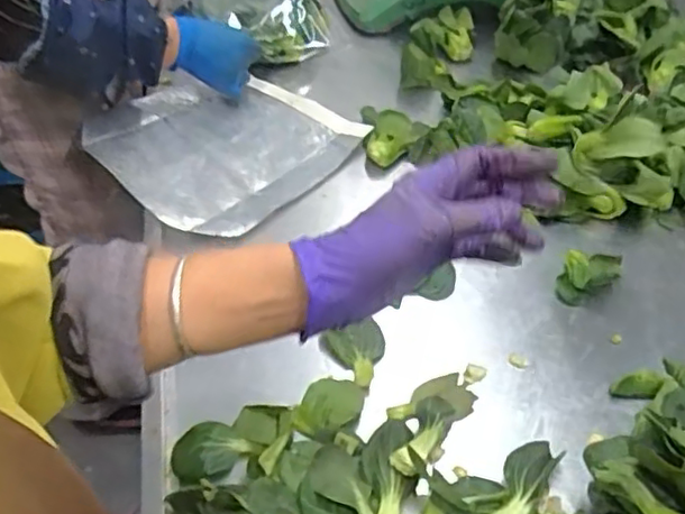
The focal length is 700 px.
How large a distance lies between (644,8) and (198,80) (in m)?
0.715

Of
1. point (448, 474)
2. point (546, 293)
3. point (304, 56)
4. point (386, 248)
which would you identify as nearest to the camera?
point (386, 248)

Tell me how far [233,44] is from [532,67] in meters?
0.484

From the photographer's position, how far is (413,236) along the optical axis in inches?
15.83

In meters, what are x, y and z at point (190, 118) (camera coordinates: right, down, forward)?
(-0.204, -0.186, 0.940)

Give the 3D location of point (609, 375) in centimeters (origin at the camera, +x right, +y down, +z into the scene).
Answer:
(26.8, 11.9, 70.3)

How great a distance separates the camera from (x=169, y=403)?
64.4 cm

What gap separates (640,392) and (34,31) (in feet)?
2.315

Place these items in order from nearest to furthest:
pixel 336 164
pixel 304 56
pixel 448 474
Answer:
pixel 448 474 → pixel 336 164 → pixel 304 56

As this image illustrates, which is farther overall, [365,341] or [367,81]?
[367,81]

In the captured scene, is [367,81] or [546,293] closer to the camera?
[546,293]

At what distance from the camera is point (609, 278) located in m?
0.759

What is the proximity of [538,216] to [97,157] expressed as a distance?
0.539 metres

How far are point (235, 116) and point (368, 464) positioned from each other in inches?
21.37

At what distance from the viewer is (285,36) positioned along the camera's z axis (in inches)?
40.35

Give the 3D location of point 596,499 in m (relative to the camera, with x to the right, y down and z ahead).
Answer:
(0.205, 0.196, 0.565)

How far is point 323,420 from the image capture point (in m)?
0.643

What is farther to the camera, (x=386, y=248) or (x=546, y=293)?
(x=546, y=293)

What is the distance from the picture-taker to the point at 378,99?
107.7cm

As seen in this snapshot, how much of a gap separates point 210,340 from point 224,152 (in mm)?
528

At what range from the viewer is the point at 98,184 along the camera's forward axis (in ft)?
3.100

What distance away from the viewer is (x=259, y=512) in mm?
537

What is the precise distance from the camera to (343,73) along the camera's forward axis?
1.083 meters
